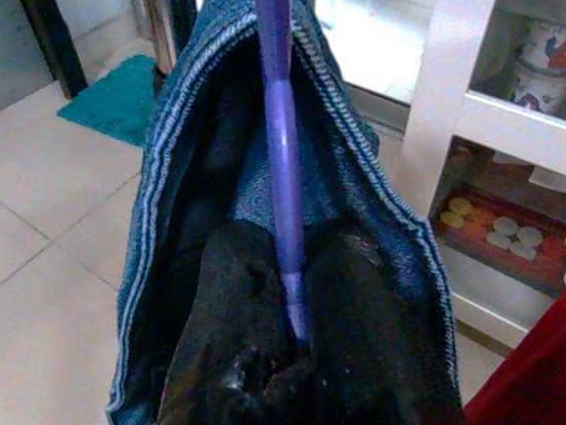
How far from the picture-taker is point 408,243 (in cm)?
9.3

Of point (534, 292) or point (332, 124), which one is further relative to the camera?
point (534, 292)

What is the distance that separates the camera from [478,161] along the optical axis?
712 mm

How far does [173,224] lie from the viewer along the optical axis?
0.109 metres

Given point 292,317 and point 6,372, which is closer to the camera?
point 292,317

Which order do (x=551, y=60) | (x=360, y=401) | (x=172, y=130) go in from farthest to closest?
(x=551, y=60), (x=172, y=130), (x=360, y=401)

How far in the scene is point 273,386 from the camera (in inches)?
2.45

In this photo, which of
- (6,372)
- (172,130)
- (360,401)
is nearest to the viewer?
(360,401)

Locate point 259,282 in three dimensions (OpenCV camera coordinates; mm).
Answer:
(-3, 10, 74)

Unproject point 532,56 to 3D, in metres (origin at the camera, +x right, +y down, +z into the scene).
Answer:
(0.320, -0.200, 0.658)

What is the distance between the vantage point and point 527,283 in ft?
2.858

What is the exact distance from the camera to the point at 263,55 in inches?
2.99

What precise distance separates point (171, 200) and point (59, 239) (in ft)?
3.427

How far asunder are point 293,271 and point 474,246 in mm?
882

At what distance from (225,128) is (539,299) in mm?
884

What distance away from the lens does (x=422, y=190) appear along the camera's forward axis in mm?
718

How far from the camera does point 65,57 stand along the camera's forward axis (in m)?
1.268

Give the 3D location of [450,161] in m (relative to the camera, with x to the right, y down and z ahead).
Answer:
(0.225, -0.069, 0.688)

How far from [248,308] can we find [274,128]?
29 millimetres

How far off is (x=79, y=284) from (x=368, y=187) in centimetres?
98.1

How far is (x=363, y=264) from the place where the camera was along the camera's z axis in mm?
74

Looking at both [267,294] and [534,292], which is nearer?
[267,294]
